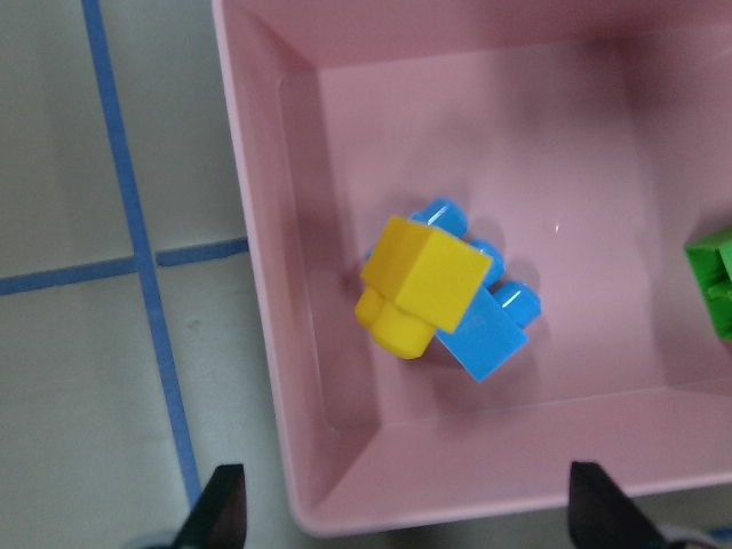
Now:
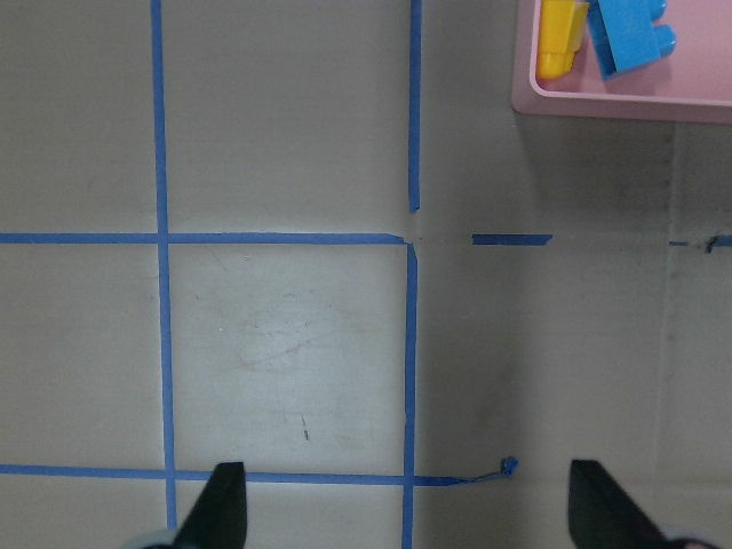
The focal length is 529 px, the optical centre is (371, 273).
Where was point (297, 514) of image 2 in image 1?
out of view
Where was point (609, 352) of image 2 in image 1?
out of view
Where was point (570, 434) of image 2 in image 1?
out of view
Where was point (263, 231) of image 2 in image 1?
out of view
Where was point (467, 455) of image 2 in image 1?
out of view
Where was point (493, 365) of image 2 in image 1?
out of view
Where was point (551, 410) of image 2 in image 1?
out of view
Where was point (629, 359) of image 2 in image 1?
out of view
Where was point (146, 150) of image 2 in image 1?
out of view
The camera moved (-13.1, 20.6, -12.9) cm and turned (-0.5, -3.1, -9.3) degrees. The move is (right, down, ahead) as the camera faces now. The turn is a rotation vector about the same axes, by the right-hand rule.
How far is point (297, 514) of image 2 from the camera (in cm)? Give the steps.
In image 1: out of view, so can't triangulate
Estimated depth ≈ 53.9 cm
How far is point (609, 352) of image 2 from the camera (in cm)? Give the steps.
In image 1: out of view, so can't triangulate
Estimated depth ≈ 50.7 cm
